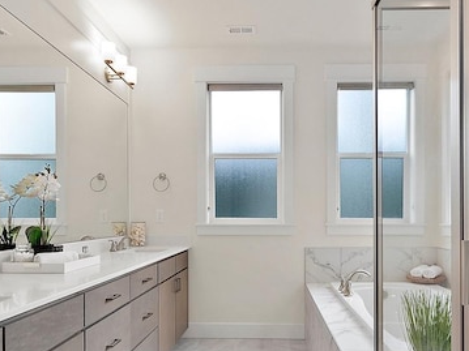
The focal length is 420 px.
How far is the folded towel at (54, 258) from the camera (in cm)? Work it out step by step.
Edge pixels: (35, 259), (79, 256)
Physical span: about 22.7 cm
Span in the image = sqrt((79 - 35)^2 + (259 - 256)^2) = 44 px
Depth = focal length * physical span / span in the image = 420 * 22.7 / 44 = 216.7 cm
